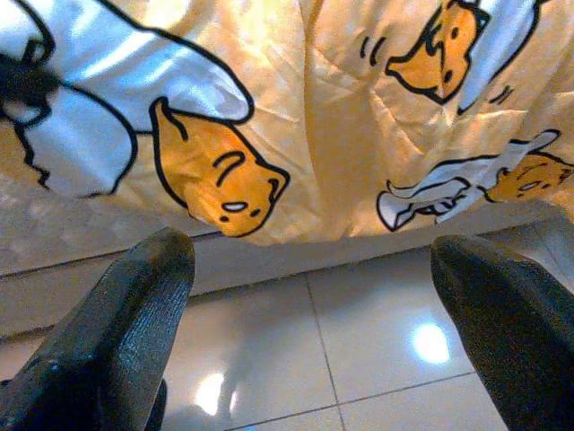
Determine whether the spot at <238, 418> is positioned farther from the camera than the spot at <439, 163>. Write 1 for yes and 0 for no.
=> 1
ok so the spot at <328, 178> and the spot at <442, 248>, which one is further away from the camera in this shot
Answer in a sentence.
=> Out of the spot at <328, 178> and the spot at <442, 248>, the one further from the camera is the spot at <328, 178>.
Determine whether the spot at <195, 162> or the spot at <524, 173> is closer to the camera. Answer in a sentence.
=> Comparing the spot at <195, 162> with the spot at <524, 173>, the nearer to the camera is the spot at <195, 162>.
